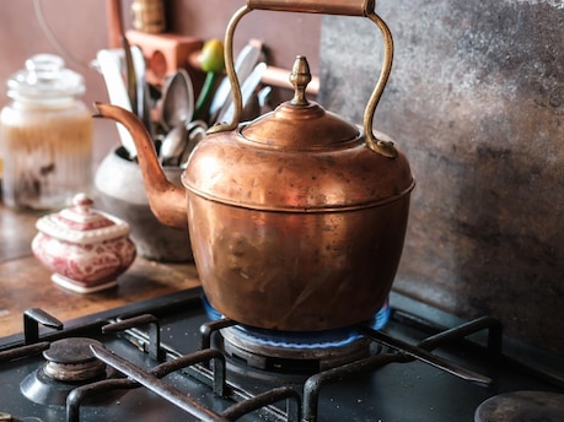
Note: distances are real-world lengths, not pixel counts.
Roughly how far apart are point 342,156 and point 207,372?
24 cm

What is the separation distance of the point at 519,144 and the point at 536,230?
9cm

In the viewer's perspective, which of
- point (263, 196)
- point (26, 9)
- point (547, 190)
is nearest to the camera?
point (263, 196)

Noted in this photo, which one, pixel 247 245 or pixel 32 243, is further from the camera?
pixel 32 243

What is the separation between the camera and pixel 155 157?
3.47 feet

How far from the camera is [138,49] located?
1.31m

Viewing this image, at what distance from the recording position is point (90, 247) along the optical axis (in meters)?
1.17

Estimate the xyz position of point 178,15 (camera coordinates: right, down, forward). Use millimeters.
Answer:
(-154, -293, 1534)

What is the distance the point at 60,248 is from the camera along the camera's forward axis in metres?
1.18

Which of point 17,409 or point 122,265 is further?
point 122,265

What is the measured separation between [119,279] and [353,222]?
45 cm

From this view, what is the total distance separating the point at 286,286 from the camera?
90cm

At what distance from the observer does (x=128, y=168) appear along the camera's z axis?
1259 millimetres

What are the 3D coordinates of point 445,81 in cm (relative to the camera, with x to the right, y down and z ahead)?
(17, -14, 110)

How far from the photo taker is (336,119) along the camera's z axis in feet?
3.07

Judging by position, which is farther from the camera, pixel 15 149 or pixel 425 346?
pixel 15 149

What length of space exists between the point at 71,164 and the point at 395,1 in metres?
0.59

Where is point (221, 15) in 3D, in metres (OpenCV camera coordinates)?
(-0.09, -0.28, 1.46)

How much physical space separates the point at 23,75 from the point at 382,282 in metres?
0.77

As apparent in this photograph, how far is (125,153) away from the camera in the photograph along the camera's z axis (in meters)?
1.31

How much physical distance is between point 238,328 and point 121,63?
1.66ft

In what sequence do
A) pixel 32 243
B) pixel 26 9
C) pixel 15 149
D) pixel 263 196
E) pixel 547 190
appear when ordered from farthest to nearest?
pixel 26 9
pixel 15 149
pixel 32 243
pixel 547 190
pixel 263 196

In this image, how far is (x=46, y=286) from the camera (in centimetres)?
121
